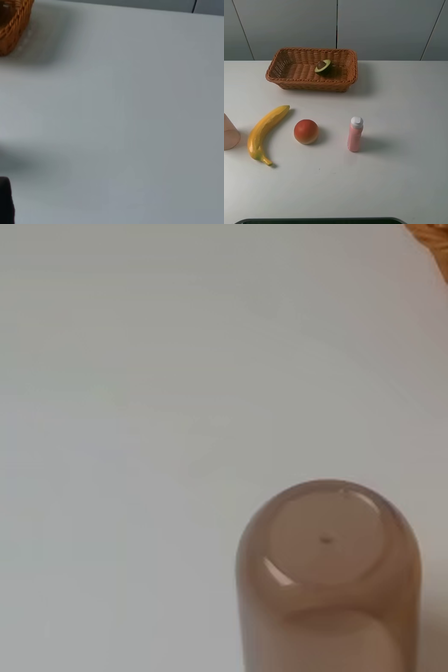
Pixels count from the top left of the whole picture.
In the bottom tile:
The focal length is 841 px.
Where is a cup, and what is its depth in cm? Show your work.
Location: (329, 616)
Edges: (240, 617), (417, 617)
Apparent span = 417 - 240 = 177 px
Actual span: about 6.5 cm
Distance from the camera = focal length * actual span / apparent span = 841 * 6.5 / 177 = 30.9 cm
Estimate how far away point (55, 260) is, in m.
0.593
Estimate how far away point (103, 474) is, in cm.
46.4
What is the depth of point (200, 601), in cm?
40.9
